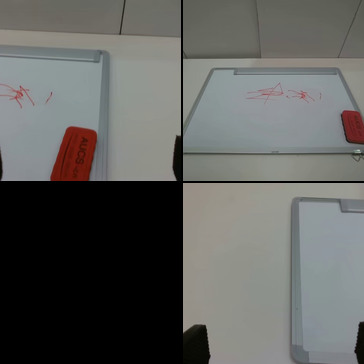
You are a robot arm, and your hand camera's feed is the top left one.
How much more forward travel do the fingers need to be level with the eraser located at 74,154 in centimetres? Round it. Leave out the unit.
21
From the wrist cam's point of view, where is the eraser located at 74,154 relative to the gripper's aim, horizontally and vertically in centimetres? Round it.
left by 1, down by 17
